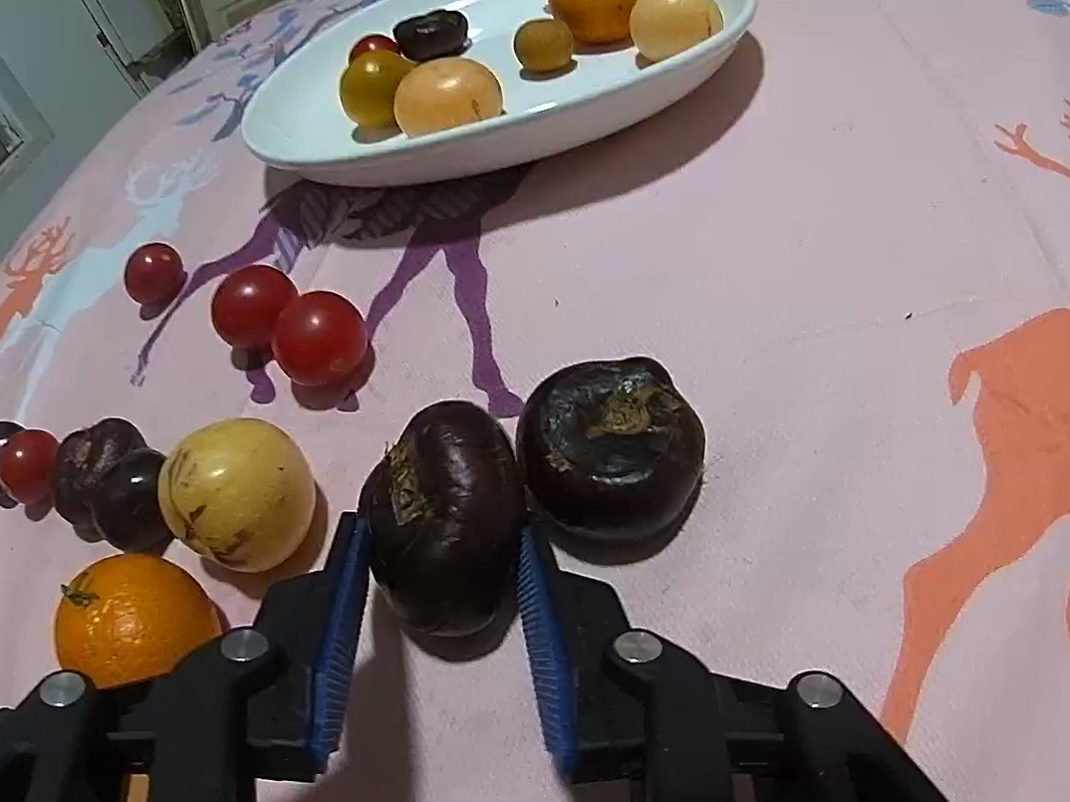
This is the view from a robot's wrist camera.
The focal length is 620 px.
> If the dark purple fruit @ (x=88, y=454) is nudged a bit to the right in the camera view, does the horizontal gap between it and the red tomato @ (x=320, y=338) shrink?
yes
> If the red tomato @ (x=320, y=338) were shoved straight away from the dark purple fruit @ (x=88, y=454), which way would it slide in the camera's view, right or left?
right
